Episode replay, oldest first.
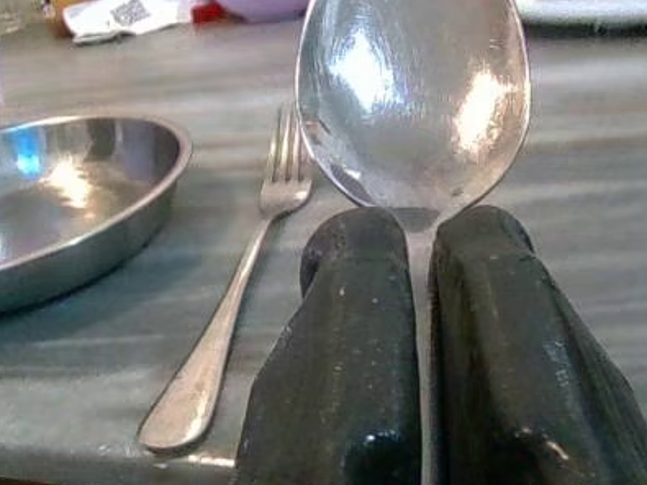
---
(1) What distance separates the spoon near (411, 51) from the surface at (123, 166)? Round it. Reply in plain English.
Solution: Going straight from the spoon near (411, 51) to the surface at (123, 166) covers 0.22 metres.
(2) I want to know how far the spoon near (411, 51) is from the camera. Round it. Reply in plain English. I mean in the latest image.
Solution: In camera coordinates, the spoon near (411, 51) has a depth of 0.12 metres.
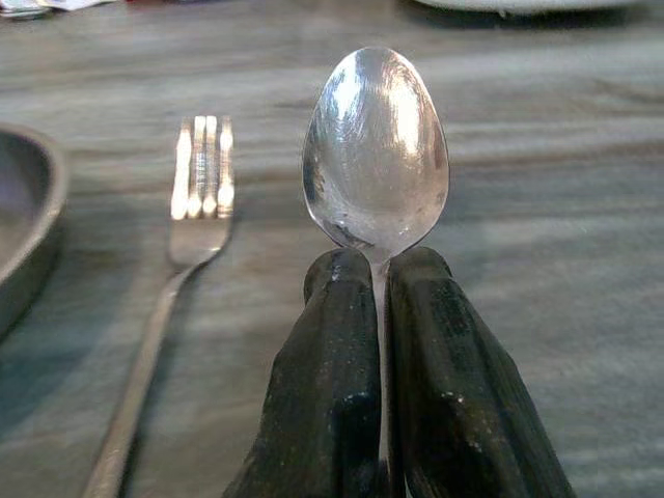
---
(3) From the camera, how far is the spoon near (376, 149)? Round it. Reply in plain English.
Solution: From where the picture was taken, the spoon near (376, 149) is about 0.12 metres away.
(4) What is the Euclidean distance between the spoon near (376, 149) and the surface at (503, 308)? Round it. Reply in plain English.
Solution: The actual distance between the spoon near (376, 149) and the surface at (503, 308) is close to 0.06 metres.
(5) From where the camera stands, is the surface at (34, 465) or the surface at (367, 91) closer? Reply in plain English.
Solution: The nearer to the camera, of the surface at (34, 465) and the surface at (367, 91), is the surface at (34, 465).
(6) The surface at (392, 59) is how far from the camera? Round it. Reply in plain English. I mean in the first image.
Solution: In camera coordinates, the surface at (392, 59) has a depth of 0.12 metres.
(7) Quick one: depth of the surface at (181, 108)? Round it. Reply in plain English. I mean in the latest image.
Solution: The surface at (181, 108) appears at a camera distance of 0.22 metres.
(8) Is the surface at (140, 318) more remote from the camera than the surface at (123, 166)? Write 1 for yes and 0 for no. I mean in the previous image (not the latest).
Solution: 0
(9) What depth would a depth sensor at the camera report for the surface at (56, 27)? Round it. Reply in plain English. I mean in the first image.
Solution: The z-distance from the camera to the surface at (56, 27) is 0.69 metres.
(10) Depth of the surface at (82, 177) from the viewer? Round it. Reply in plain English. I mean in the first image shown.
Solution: Along the camera's viewing axis, the surface at (82, 177) is 0.32 metres out.
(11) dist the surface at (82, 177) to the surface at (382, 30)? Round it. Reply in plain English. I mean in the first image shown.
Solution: Taking depth into account, the surface at (82, 177) and the surface at (382, 30) are 0.23 metres apart.
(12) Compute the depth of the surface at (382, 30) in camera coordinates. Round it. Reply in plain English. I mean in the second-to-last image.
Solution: Along the camera's viewing axis, the surface at (382, 30) is 0.13 metres out.
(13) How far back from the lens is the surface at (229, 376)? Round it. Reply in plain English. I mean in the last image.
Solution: The camera is separated from the surface at (229, 376) by 0.11 metres.
